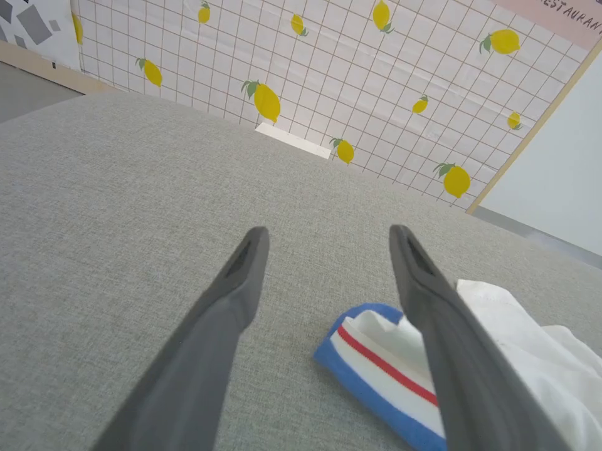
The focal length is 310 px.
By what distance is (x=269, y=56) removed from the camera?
76.7 cm

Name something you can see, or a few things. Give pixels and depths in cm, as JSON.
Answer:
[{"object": "lemon-patterned wall panel", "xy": [323, 75], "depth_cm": 76.7}]

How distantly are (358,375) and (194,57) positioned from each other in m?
0.901

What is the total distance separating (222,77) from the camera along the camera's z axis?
830 mm

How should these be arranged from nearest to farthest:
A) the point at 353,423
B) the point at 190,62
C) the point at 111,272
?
the point at 353,423 → the point at 111,272 → the point at 190,62

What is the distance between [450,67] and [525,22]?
6.70 inches

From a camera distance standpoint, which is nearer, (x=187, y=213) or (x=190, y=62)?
(x=187, y=213)

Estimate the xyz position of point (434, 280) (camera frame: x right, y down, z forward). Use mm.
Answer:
(35, 14, 78)

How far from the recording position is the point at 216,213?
0.807ft

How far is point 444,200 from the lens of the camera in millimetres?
900

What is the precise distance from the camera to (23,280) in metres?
0.170

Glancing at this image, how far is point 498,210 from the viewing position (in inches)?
42.46

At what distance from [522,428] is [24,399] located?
184 millimetres

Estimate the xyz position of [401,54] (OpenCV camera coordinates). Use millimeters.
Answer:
(241, -412, 698)

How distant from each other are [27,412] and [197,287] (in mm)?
92

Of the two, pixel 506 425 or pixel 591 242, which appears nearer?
pixel 506 425

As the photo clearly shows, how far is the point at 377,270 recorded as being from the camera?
0.817 feet

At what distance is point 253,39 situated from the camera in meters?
0.751
